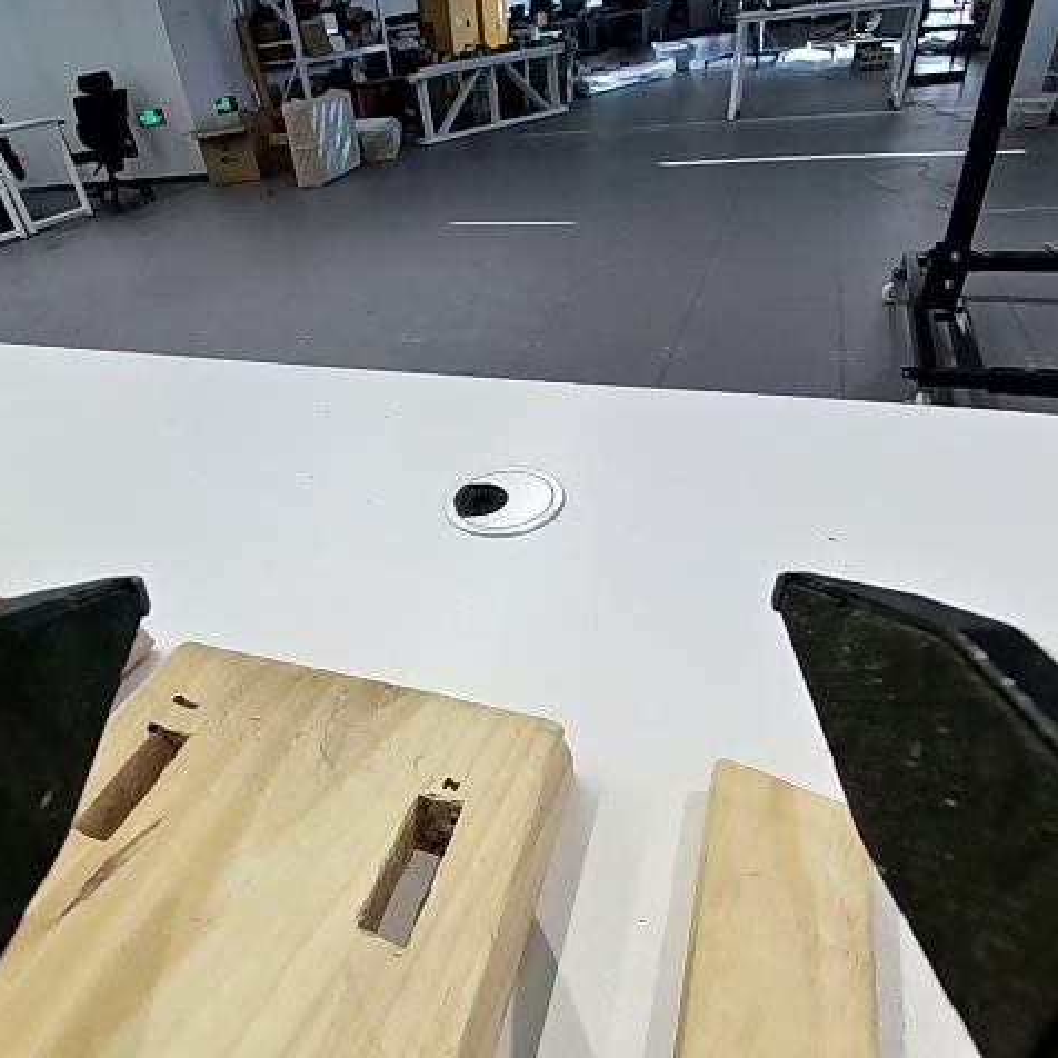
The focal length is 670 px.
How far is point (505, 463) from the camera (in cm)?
35.1
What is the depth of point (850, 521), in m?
0.277
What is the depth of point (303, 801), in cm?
17.8
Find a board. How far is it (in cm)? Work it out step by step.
Pixel: (783, 923)
Edges: (696, 909), (872, 909)
Size in pixels = 872 - 696 = 176 px
Physical size ≈ 3.6 cm
Depth = focal length × physical size / size in pixels = 670 × 3.6 / 176 = 13.7 cm
